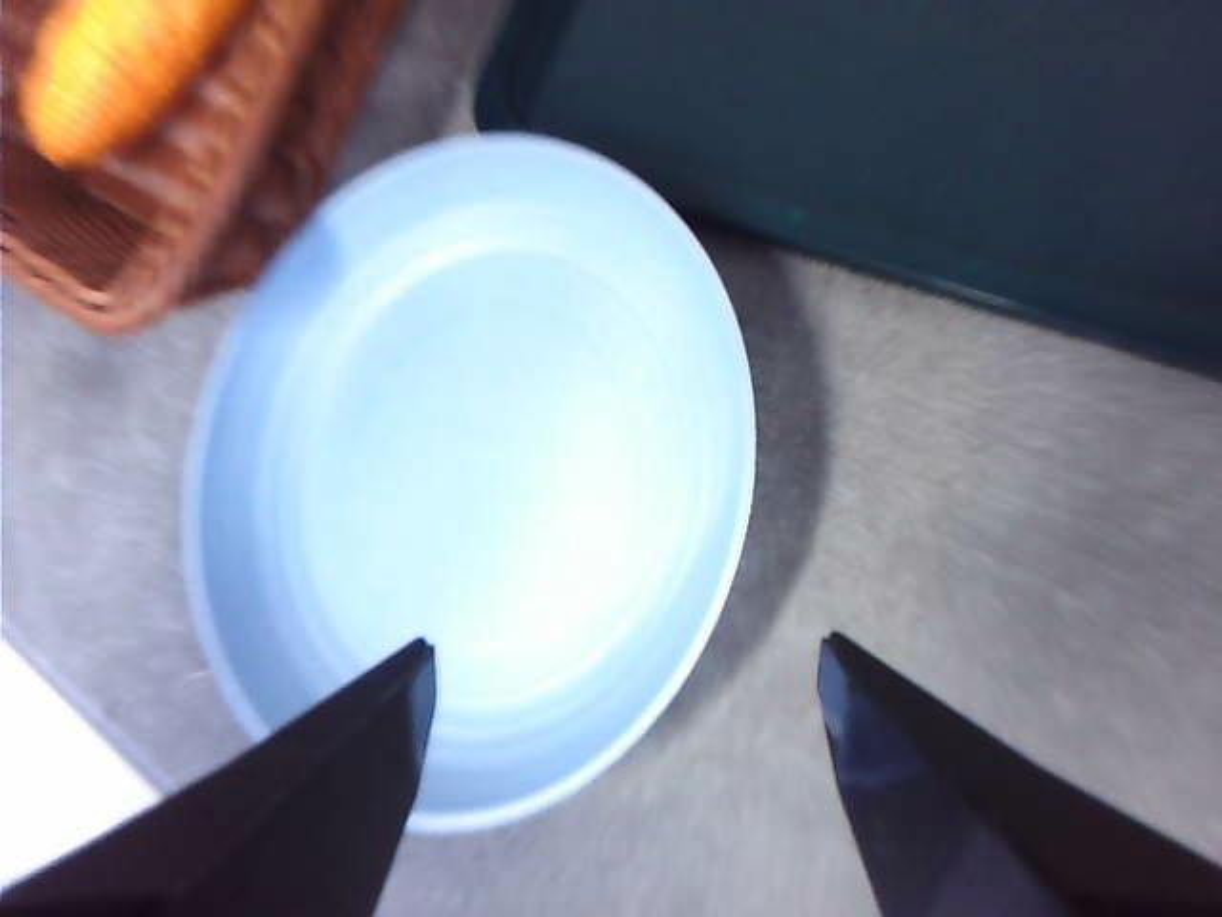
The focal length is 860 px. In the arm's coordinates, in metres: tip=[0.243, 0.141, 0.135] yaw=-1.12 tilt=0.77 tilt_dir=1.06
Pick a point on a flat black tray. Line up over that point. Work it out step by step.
Flat black tray: pixel (917, 134)
Where the gripper would land: (833, 666)
Gap right in the image ≈ 0.030 m
Gap up in the image ≈ 0.135 m
Image right, in the arm's axes = (cos(yaw), sin(yaw)) = (cos(-1.12), sin(-1.12)) = (0.436, -0.900)
Image up, in the arm's axes = (-sin(yaw), cos(yaw)) = (0.900, 0.436)
Move = gap right · image right + gap up · image up = 0.030 · (0.436, -0.900) + 0.135 · (0.900, 0.436) = (0.135, 0.032) m
Goal = tip + move = (0.243, 0.141) + (0.135, 0.032) = (0.378, 0.173) m
Length of the move = √(0.135² + 0.032²) = 0.139 m
Lined up before moving (within 0.02 m)? 0.139 ≥ 0.02, so no
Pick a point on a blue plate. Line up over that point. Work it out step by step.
Blue plate: pixel (478, 480)
Where the gripper would land: (833, 666)
Gap right in the image ≈ -0.109 m
Gap up in the image ≈ 0.056 m
Image right, in the arm's axes = (cos(yaw), sin(yaw)) = (cos(-1.12), sin(-1.12)) = (0.436, -0.900)
Image up, in the arm's axes = (-sin(yaw), cos(yaw)) = (0.900, 0.436)
Move = gap right · image right + gap up · image up = -0.109 · (0.436, -0.900) + 0.056 · (0.900, 0.436) = (0.003, 0.123) m
Goal = tip + move = (0.243, 0.141) + (0.003, 0.123) = (0.246, 0.264) m
Length of the move = √(0.003² + 0.123²) = 0.123 m
Lined up before moving (within 0.02 m)? 0.123 ≥ 0.02, so no
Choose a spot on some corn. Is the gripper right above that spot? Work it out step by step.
Corn: pixel (113, 67)
Where the gripper would land: (833, 666)
Gap right in the image ≈ -0.244 m
Gap up in the image ≈ 0.214 m
Image right, in the arm's axes = (cos(yaw), sin(yaw)) = (cos(-1.12), sin(-1.12)) = (0.436, -0.900)
Image up, in the arm's axes = (-sin(yaw), cos(yaw)) = (0.900, 0.436)
Move = gap right · image right + gap up · image up = -0.244 · (0.436, -0.900) + 0.214 · (0.900, 0.436) = (0.086, 0.313) m
Goal = tip + move = (0.243, 0.141) + (0.086, 0.313) = (0.329, 0.454) m
Length of the move = √(0.086² + 0.313²) = 0.325 m
Lined up (within 0.02 m)? 0.325 ≥ 0.02, so no
